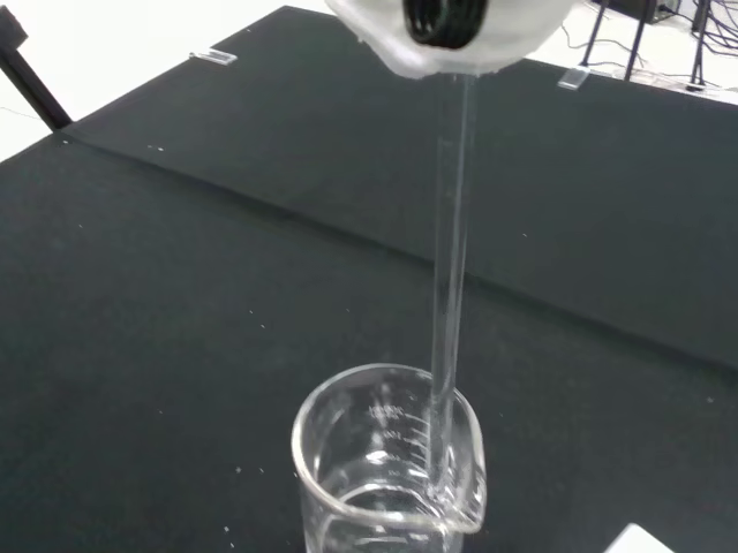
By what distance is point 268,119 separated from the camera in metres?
0.61

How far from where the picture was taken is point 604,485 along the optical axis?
347 mm

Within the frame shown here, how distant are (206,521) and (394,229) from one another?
241mm

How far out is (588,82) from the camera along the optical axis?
26.31 inches

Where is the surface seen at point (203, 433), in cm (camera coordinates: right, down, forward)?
(-8.8, 8.1, 36.7)

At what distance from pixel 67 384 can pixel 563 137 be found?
42.4 centimetres

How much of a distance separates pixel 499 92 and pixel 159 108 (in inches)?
12.08

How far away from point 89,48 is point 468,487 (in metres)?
2.33

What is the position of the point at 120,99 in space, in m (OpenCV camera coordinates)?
(-0.226, -0.160, 0.637)

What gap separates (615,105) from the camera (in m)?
0.64

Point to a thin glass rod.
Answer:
(450, 278)

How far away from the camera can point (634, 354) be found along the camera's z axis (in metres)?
0.41

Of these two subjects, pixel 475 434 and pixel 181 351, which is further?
pixel 181 351

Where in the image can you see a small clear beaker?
(386, 472)

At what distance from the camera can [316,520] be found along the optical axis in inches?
10.16

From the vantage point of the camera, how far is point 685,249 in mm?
484

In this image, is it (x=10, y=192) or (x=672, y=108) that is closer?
(x=10, y=192)

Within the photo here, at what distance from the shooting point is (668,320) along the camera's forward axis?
0.43 meters

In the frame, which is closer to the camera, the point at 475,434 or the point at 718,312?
the point at 475,434
